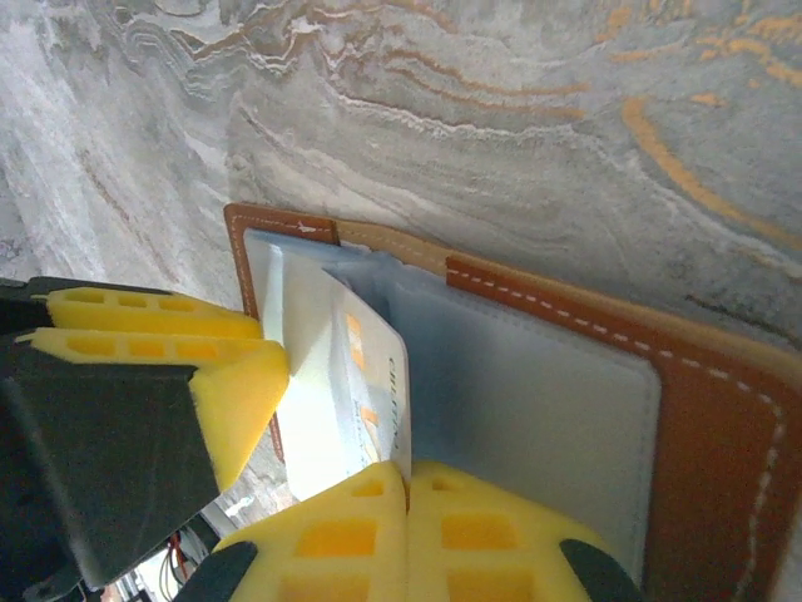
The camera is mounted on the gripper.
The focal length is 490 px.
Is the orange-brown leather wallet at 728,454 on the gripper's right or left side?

right

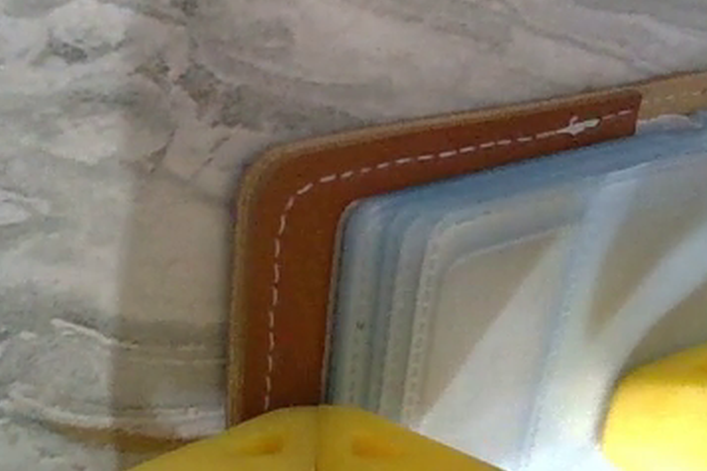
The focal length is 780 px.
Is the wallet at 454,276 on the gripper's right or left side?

right

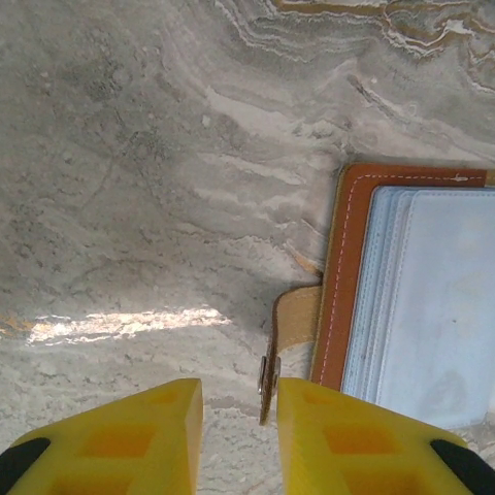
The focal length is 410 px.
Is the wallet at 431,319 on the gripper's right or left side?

right

